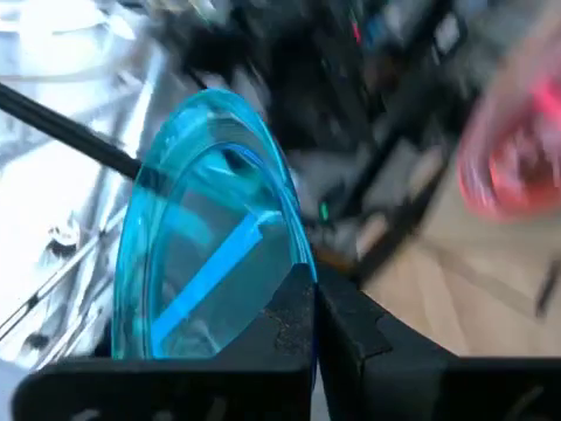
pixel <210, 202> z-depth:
0.162 meters
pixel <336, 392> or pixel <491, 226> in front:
pixel <336, 392>
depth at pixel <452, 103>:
0.617 meters
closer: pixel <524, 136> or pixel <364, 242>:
pixel <524, 136>
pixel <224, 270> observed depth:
0.148 meters
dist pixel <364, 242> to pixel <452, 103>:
0.330 meters
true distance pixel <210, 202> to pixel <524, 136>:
0.234 meters
